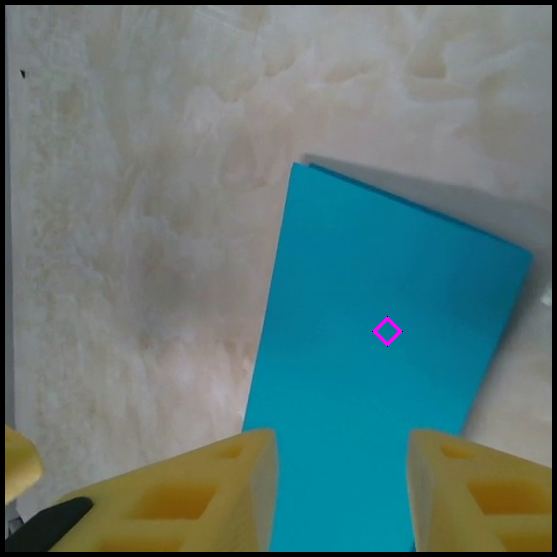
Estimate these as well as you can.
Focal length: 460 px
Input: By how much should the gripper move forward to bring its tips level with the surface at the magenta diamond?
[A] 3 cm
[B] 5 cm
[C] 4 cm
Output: [B] 5 cm
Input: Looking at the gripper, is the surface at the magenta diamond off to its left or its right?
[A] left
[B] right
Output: [B] right
